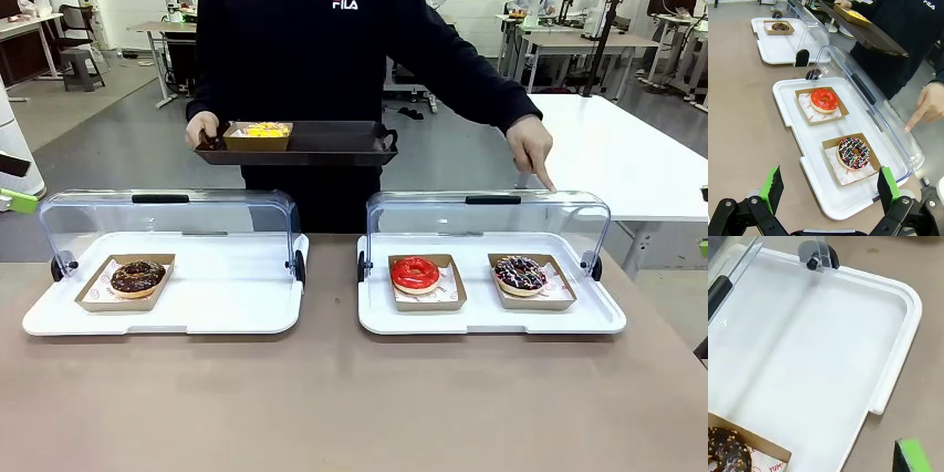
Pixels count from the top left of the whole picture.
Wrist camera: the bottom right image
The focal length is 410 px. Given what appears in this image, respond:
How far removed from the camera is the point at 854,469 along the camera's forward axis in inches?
17.04

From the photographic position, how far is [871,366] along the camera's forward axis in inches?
19.20

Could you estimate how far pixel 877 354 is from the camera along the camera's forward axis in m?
0.494

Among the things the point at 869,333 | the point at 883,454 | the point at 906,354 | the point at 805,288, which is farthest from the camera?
the point at 805,288

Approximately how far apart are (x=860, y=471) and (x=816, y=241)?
28.3 centimetres

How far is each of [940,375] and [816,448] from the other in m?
0.173

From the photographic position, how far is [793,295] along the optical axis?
0.552 meters

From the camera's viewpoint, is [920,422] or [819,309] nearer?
[920,422]

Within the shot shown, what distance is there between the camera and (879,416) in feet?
1.513

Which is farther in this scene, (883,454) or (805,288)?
(805,288)

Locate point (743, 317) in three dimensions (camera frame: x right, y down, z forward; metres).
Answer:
(-0.113, -0.050, 0.543)

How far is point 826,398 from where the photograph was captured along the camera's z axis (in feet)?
1.551

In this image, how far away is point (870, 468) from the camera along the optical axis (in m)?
0.431

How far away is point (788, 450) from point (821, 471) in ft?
0.151

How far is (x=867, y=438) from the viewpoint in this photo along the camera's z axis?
17.70 inches

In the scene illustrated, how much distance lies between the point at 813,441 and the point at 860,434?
0.175 feet

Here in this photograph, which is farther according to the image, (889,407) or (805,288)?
(805,288)

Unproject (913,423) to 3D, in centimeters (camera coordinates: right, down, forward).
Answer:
(10.1, 7.9, 45.4)

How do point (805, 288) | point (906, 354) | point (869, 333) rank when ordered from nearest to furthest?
point (906, 354), point (869, 333), point (805, 288)

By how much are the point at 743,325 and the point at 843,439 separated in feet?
0.678

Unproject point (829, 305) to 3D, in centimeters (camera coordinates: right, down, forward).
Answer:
(0.5, -6.4, 53.8)

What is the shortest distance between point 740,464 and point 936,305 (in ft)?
1.056

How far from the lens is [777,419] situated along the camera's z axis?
1.522 ft
